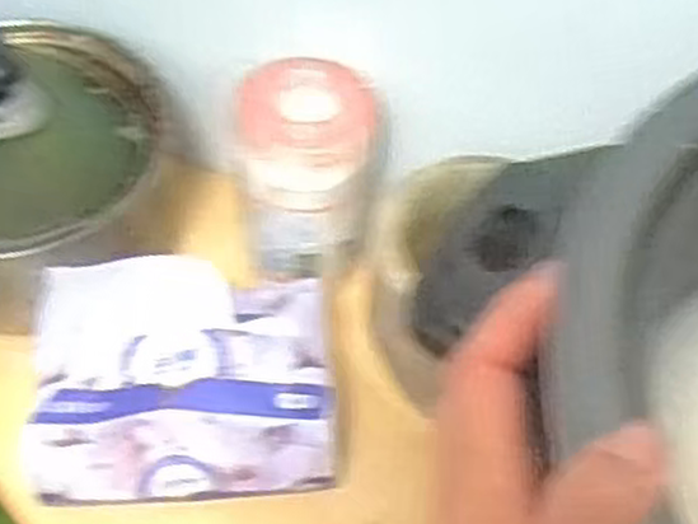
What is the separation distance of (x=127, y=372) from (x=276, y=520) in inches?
4.56

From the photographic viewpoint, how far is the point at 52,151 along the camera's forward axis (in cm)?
51.9

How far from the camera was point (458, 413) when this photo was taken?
269mm

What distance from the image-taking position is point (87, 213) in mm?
523

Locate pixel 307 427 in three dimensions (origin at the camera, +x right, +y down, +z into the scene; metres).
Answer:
(-0.020, 0.077, 0.465)

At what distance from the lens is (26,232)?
0.502m

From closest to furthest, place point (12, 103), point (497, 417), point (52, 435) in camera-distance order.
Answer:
point (497, 417) < point (52, 435) < point (12, 103)

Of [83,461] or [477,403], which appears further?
[83,461]

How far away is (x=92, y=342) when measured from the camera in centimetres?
45.9

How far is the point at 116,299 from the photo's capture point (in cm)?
45.3

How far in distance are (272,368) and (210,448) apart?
1.92 inches

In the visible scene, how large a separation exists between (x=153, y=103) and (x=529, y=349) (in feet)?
1.134

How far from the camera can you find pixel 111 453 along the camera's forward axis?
46.6 centimetres

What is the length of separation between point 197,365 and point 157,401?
26 mm

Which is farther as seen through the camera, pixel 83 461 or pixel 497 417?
pixel 83 461

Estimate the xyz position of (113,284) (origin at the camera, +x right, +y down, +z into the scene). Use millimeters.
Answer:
(-106, 10, 450)

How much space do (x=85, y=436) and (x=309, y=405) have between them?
104 millimetres

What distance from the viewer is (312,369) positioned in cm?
46.4

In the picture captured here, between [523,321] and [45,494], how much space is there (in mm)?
291

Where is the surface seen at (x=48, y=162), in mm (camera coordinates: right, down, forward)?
(-155, -52, 516)

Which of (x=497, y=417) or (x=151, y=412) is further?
(x=151, y=412)

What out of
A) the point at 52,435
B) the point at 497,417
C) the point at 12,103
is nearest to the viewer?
the point at 497,417

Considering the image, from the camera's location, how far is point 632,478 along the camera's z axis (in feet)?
0.761
